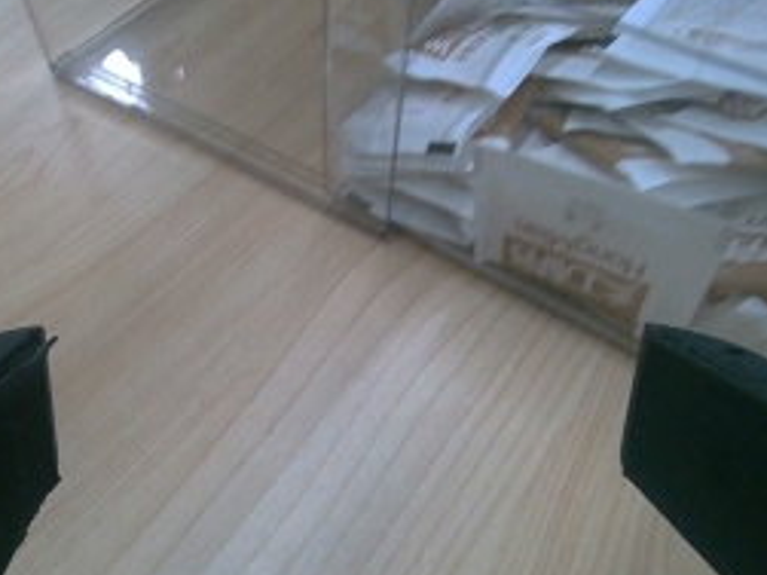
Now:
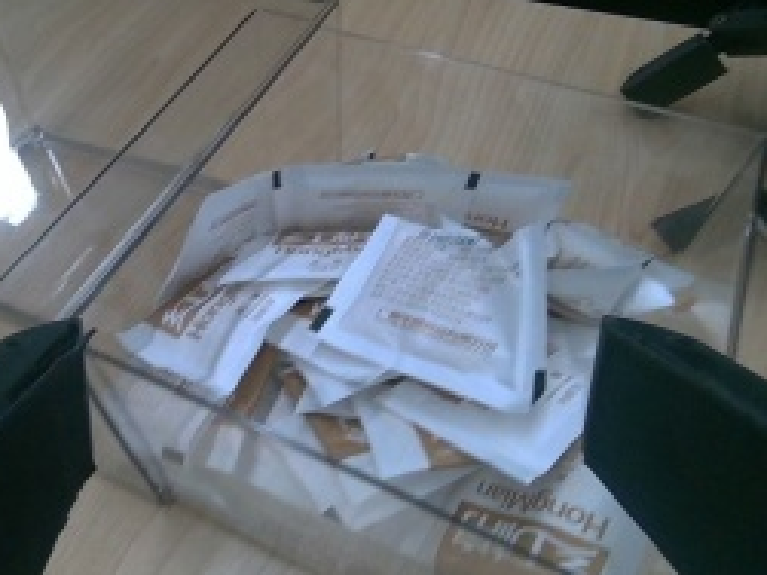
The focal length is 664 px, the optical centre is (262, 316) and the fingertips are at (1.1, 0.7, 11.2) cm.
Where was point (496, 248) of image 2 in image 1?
out of view
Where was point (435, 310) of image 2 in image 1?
[743, 27]
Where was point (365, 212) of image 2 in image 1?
out of view
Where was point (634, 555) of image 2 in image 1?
out of view
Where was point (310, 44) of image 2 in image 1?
out of view
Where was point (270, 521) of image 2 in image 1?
[505, 251]
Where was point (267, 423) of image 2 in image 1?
[521, 150]
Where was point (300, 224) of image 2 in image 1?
out of view
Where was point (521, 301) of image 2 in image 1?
out of view
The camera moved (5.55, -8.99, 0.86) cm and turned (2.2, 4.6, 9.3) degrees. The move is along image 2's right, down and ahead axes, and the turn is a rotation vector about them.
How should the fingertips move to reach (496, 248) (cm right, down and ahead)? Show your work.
Same point in image 1: out of view, so can't triangulate
Depth by eye ~ 18.3 cm
Right of the camera = (x - centre x) * depth / focal length = (496 - 262) * 18.3 / 664 = 6.4 cm
Down from the camera = (y - centre y) * depth / focal length = (248 - 316) * 18.3 / 664 = -1.9 cm
From the fingertips = (right, down, depth) - fingertips = (6.4, -1.9, 18.3) - (1.1, 0.7, 11.2) = (5.3, -2.6, 7.1) cm
Would the fingertips close on that exact spot? no
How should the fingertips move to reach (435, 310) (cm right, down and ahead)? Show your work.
Same point in image 1: (743, 27)
Lens distortion: small
Without the rotation = (743, 27) rotated by (-2.2, -4.6, -9.3) degrees = (613, 5)
Disparity in y = 5 - 310 = -305 px
Pixels from centre = 5 - 316 = -311 px
Depth = (focal length * move down - pixels from centre * move ahead) / disparity = (664 * (-8.99) - (-311) * 0.86) / (-305) = (-5969.36 - (-267.46)) / (-305) = -5701.9 / (-305) = 18.7 cm
Right of the camera = (x - centre x) * depth / focal length = (435 - 262) * 18.7 / 664 = 4.9 cm
Down from the camera = (y - centre y) * depth / focal length = (310 - 316) * 18.7 / 664 = -0.2 cm
From the fingertips = (right, down, depth) - fingertips = (4.9, -0.2, 18.7) - (1.1, 0.7, 11.2) = (3.8, -0.9, 7.5) cm
Would the fingertips close on that exact spot? no
